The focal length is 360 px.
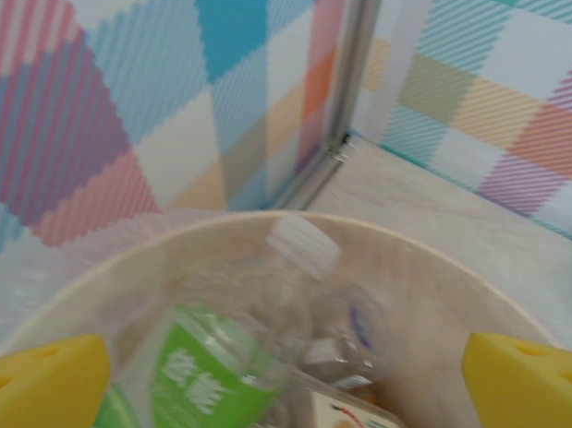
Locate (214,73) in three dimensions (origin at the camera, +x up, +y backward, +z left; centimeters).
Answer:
(11.9, -30.5, 6.0)

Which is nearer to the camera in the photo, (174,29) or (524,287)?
(174,29)

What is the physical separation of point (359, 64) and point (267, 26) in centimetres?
24.9

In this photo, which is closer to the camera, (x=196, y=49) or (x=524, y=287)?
(x=196, y=49)

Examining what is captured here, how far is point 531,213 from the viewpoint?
564 millimetres

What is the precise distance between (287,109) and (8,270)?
0.349m

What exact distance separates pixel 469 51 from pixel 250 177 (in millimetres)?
322

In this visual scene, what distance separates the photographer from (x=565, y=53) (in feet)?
1.334

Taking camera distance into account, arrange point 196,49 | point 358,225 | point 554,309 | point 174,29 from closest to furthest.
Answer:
point 358,225 → point 174,29 → point 196,49 → point 554,309

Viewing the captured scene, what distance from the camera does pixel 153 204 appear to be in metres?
0.321

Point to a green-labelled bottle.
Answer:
[207, 379]

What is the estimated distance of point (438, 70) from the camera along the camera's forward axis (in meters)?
0.498

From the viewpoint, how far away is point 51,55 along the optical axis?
7.21 inches

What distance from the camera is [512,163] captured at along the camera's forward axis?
529 millimetres

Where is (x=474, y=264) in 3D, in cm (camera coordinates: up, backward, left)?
(-7.0, -50.7, -26.4)

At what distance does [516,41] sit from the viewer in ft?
1.392

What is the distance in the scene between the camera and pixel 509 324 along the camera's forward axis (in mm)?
161

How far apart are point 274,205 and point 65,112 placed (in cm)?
39.2

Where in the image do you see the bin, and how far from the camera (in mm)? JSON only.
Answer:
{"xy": [427, 264], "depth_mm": 182}
